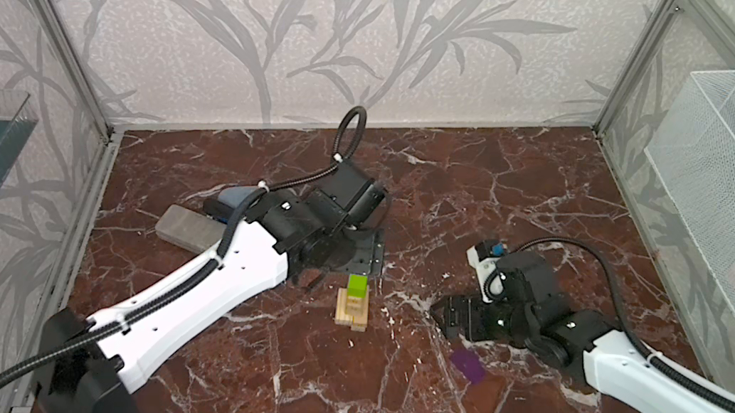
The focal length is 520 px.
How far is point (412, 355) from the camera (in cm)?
89.7
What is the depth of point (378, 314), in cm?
94.0
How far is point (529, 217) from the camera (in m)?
1.084
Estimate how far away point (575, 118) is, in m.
1.286
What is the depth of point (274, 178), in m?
1.149
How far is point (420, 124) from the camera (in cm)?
127.9
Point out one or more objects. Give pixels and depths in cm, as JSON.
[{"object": "purple block", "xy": [466, 360], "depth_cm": 88.6}, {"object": "blue stapler", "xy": [218, 210], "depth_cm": 104.6}, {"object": "blue grey oval case", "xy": [233, 196], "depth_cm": 107.5}, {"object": "grey rectangular sponge block", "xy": [189, 229], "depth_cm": 102.3}]
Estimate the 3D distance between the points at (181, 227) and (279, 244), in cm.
56.7
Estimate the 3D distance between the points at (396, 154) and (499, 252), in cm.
45.6
